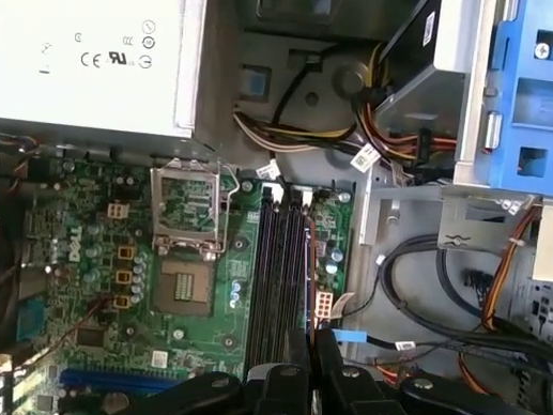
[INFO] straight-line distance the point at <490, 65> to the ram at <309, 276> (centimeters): 19.0
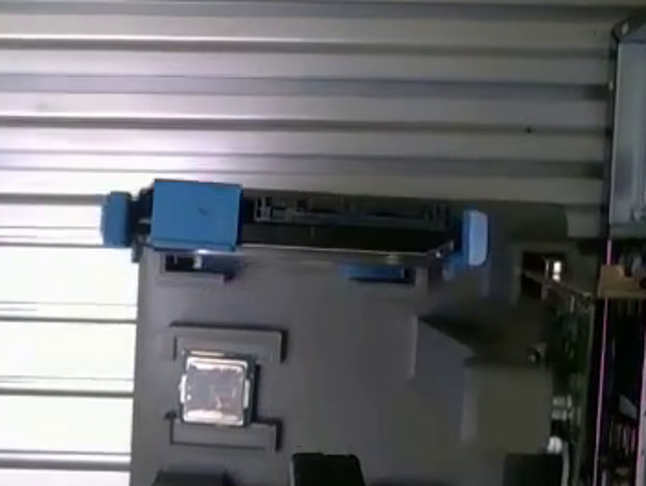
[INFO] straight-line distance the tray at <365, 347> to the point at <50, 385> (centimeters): 16.6
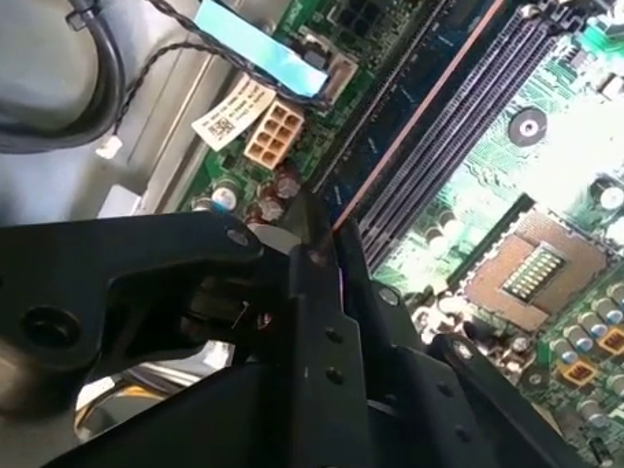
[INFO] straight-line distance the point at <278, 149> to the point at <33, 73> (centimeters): 8.4
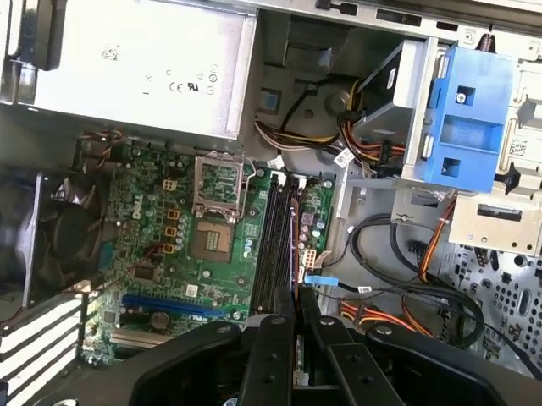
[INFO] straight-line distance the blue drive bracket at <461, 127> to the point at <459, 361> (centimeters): 16.1
